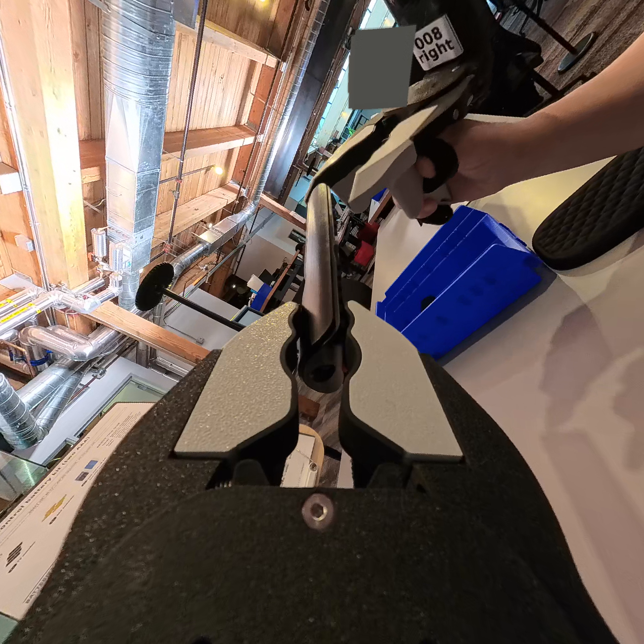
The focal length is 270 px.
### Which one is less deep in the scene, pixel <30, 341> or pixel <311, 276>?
pixel <311, 276>

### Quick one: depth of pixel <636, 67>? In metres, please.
0.20

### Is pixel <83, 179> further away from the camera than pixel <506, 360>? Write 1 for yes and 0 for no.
1

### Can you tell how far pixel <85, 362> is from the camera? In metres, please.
3.14

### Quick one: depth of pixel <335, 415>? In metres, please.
2.76

